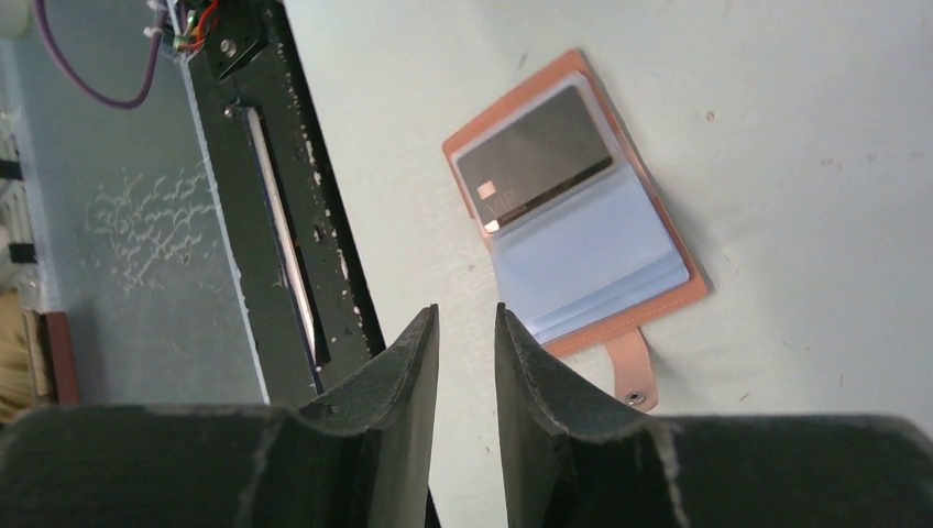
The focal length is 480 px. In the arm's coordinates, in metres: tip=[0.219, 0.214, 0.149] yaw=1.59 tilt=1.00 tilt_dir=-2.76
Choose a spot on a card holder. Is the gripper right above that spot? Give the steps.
Card holder: pixel (584, 308)
Spot straight below the gripper: (580, 297)
Error right in the picture: about 0.002 m
Error up in the picture: about -0.006 m
Picture right, in the arm's axes = (cos(yaw), sin(yaw)) = (cos(1.59), sin(1.59)) = (-0.019, 1.000)
Picture up, in the arm's axes = (-sin(yaw), cos(yaw)) = (-1.000, -0.019)
Move = error right * picture right + error up * picture up = 0.002 * (-0.019, 1.000) + (-0.006) * (-1.000, -0.019) = (0.006, 0.002) m
Goal = tip + move = (0.219, 0.214) + (0.006, 0.002) = (0.225, 0.216) m
Distance to move = sqrt(0.006^2 + 0.002^2) = 0.006 m
Lined up (within 0.02 m)? 0.006 < 0.02, so yes
